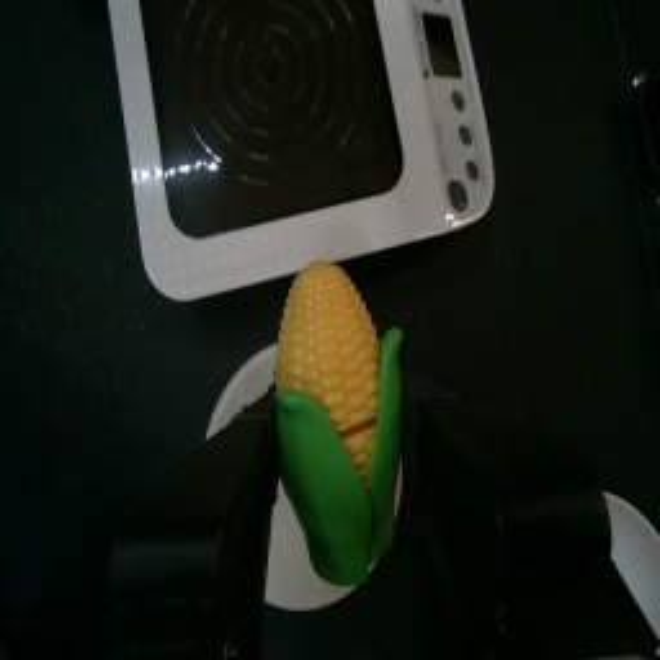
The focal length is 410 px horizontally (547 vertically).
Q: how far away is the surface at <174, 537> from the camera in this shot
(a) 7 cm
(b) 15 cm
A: a
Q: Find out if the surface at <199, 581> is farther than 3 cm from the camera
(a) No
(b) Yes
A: b
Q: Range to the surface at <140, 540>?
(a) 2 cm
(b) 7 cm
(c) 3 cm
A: b
